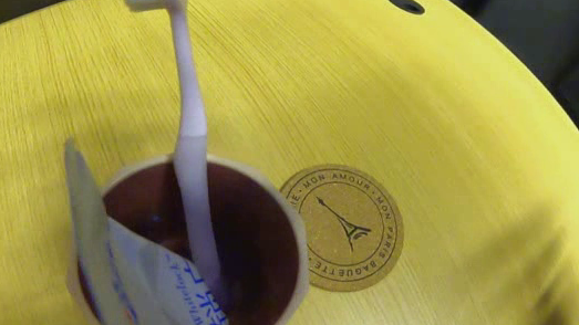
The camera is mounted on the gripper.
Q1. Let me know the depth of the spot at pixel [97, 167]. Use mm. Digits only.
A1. 205

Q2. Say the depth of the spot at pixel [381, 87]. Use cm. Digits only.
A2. 31.3

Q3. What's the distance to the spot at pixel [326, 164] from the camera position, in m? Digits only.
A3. 0.252

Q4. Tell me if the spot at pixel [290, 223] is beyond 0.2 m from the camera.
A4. nope

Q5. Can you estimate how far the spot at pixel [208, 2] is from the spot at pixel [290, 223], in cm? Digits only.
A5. 30.5

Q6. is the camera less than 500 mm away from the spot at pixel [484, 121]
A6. yep

